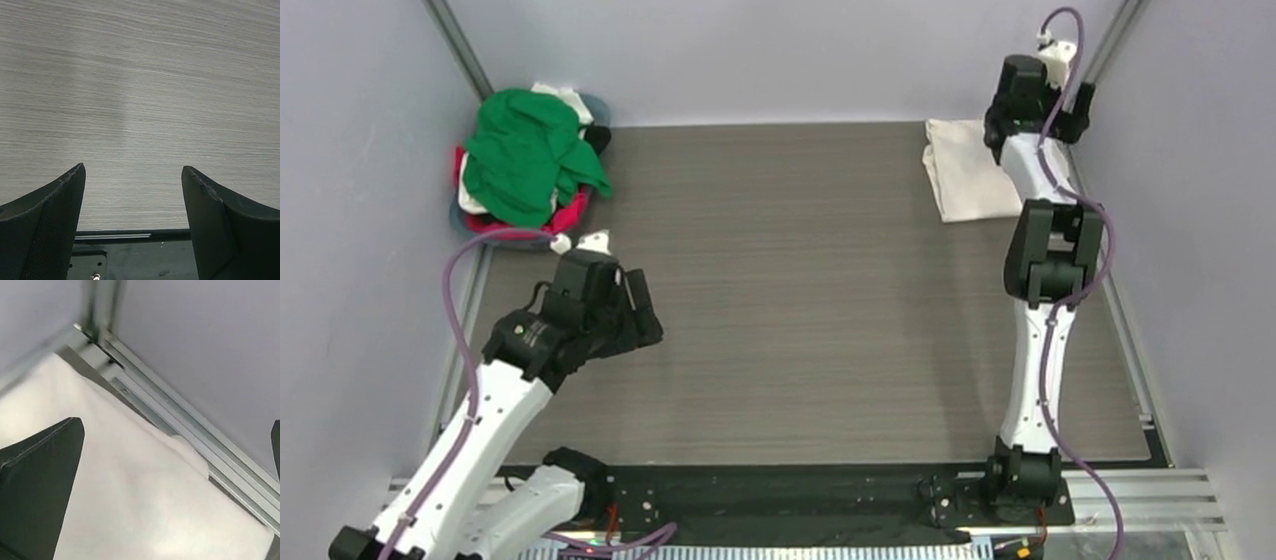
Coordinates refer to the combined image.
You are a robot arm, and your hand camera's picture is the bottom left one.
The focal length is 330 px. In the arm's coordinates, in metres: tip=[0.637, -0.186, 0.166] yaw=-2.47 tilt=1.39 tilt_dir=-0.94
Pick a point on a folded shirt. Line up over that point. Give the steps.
Folded shirt: pixel (155, 483)
Spot straight below the gripper: (135, 494)
Gap right in the picture ~ 0.016 m
Gap up in the picture ~ 0.010 m
Picture right, in the arm's axes = (cos(yaw), sin(yaw)) = (cos(-2.47), sin(-2.47)) = (-0.783, -0.622)
Picture up, in the arm's axes = (-sin(yaw), cos(yaw)) = (0.622, -0.783)
Move = gap right * picture right + gap up * picture up = 0.016 * (-0.783, -0.622) + 0.010 * (0.622, -0.783) = (-0.006, -0.018) m
Target = tip + move = (0.637, -0.186) + (-0.006, -0.018) = (0.631, -0.204) m
Distance to move = sqrt((-0.006)**2 + (-0.018)**2) = 0.019 m
Already lined up (within 0.02 m)? 0.019 < 0.02, so yes
